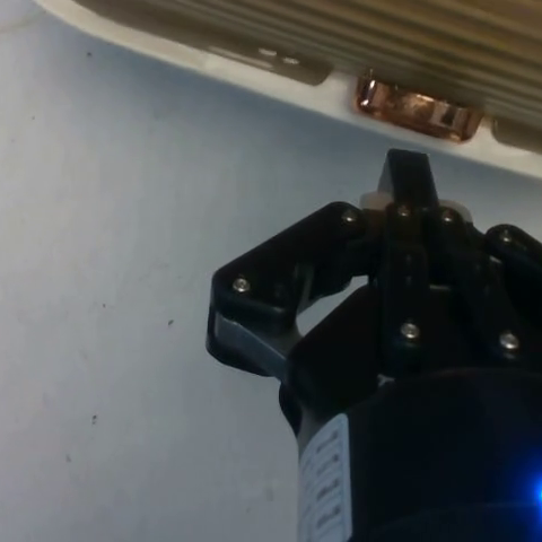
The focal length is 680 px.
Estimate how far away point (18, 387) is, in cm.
41.9
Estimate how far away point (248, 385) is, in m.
0.42
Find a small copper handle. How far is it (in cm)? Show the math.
Position in the image: (417, 110)
Edge pixels: (411, 130), (422, 94)
Size in the image = √((422 − 411)² + (130 − 94)²) = 38 px
Real size ≈ 1.3 cm
Distance from the camera = focal length × real size ÷ size in the image = 680 × 1.3 ÷ 38 = 23.3 cm
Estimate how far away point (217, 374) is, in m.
0.42
